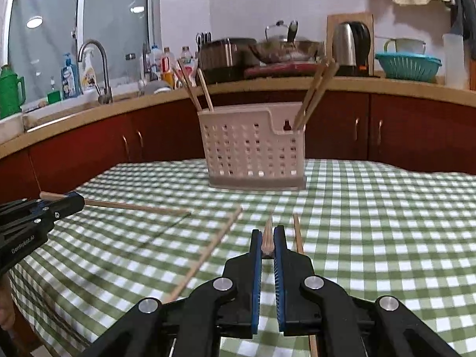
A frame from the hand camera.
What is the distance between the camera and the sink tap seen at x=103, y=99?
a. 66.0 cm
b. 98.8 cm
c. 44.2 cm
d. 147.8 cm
b

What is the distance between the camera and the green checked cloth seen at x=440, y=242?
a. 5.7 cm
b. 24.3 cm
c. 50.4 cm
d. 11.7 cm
b

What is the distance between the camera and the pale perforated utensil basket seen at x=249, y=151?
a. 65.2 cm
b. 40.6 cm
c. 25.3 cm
b

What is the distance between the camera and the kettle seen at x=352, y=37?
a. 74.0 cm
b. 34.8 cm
a

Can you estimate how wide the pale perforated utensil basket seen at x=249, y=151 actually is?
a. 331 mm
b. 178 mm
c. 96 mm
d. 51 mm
b

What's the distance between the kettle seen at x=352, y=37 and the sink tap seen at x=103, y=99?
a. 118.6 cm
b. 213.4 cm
a

